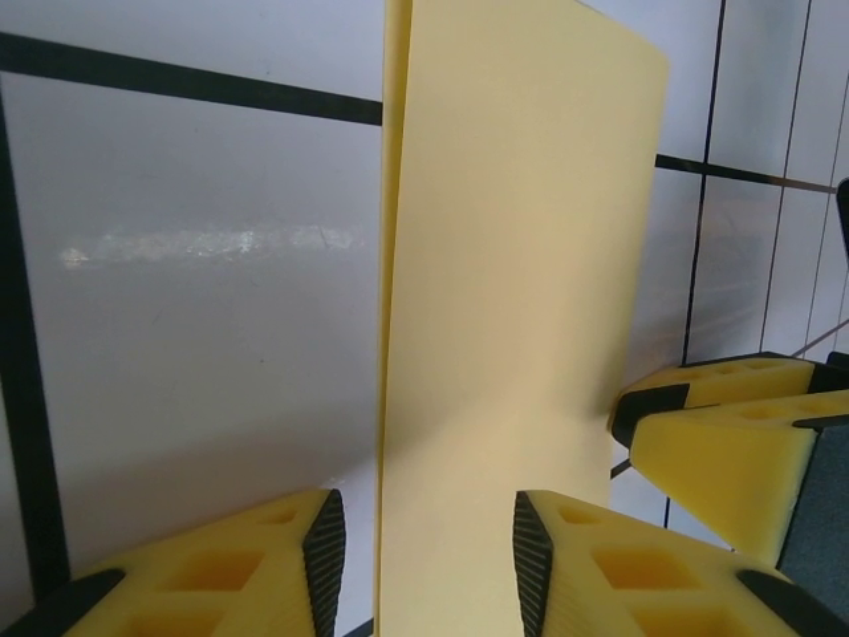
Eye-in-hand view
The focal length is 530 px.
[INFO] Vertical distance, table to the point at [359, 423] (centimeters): 0.0
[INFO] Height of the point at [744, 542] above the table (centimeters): 4.6
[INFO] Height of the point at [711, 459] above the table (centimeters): 3.5
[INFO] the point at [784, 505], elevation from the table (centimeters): 5.2
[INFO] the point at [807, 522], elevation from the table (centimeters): 5.6
